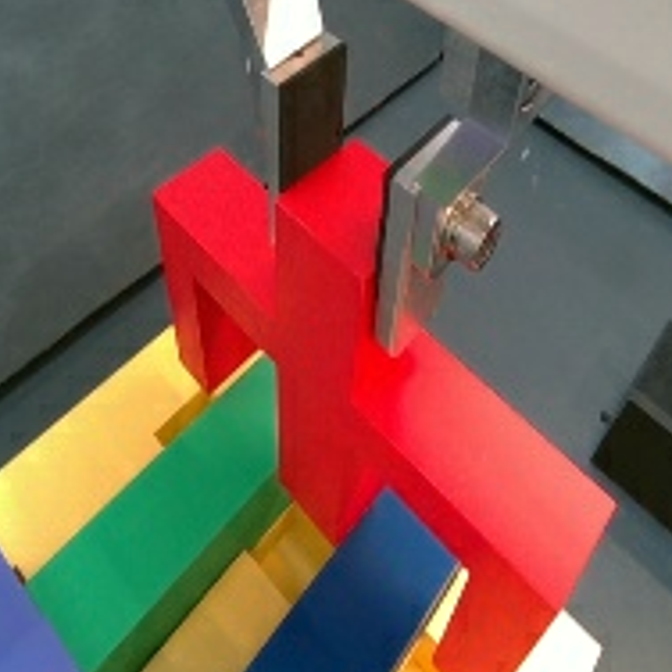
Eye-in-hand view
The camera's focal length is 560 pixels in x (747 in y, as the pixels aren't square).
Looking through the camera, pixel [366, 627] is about 20 centimetres away.
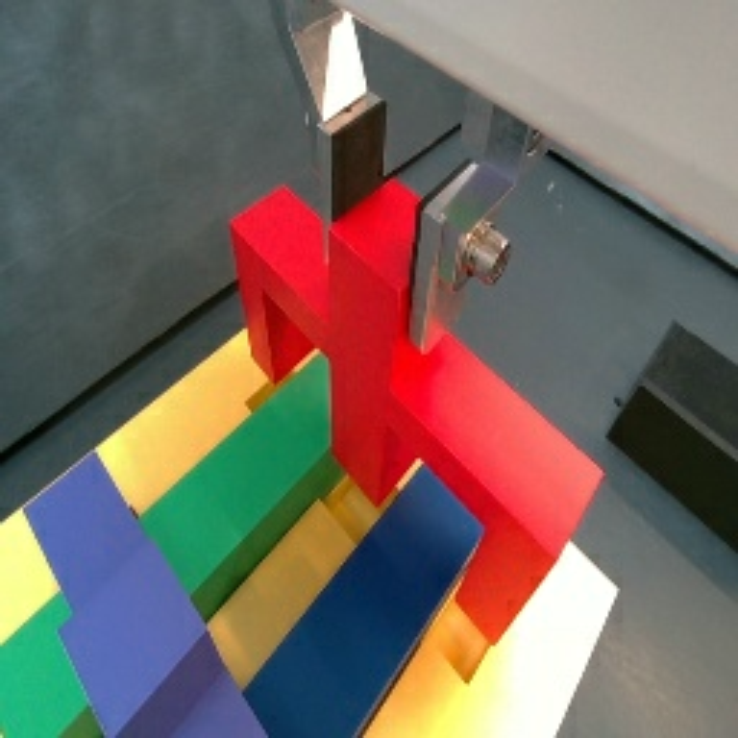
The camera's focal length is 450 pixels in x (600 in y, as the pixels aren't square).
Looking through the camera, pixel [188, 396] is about 26 centimetres away.
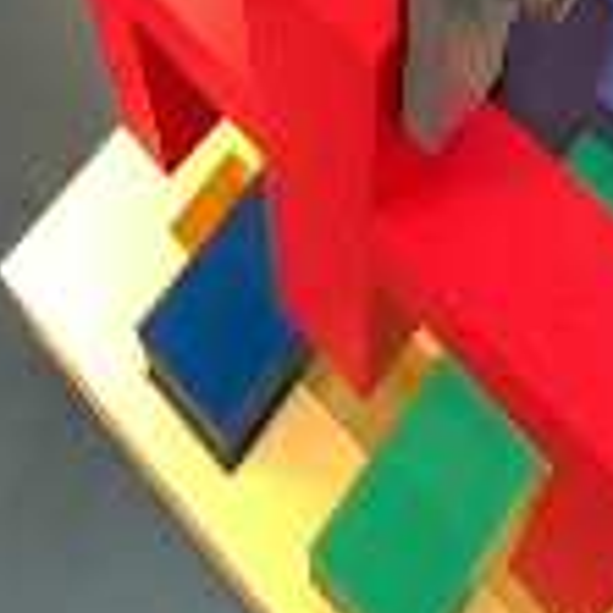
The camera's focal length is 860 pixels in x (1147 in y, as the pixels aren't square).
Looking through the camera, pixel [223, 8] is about 18 centimetres away.
